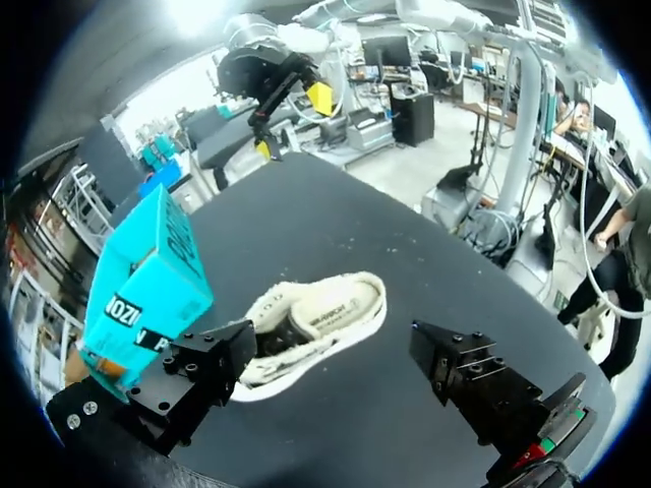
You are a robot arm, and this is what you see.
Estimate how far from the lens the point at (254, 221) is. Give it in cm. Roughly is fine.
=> 47 cm.
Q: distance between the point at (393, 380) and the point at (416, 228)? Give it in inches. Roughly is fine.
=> 10 in.
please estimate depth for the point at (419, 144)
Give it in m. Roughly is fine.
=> 1.97 m.
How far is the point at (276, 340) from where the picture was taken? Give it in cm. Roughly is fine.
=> 21 cm.
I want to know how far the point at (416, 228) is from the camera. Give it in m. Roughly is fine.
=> 0.36 m.
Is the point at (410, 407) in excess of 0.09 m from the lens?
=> Yes.
